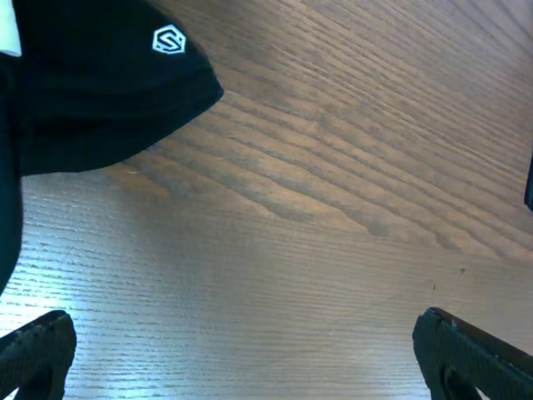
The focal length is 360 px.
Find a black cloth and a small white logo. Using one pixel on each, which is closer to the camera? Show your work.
Black cloth: pixel (57, 110), depth: about 16.8 cm
Small white logo: pixel (170, 39), depth: about 19.3 cm
Depths: 16.8 < 19.3
Answer: black cloth
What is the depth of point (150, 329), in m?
0.22
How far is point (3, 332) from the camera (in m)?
0.19
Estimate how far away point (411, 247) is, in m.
0.31
